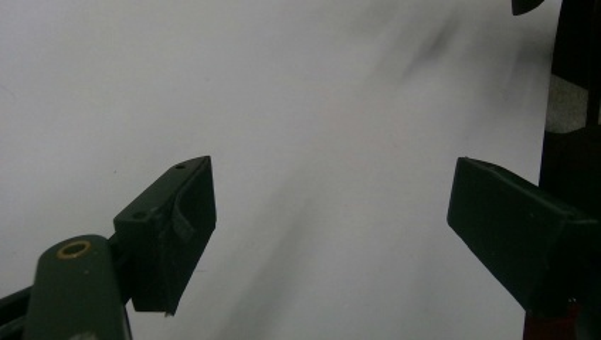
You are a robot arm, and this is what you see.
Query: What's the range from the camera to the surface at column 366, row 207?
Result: 194 mm
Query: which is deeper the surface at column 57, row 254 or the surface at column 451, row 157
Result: The surface at column 451, row 157
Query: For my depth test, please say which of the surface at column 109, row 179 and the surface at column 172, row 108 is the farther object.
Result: The surface at column 172, row 108
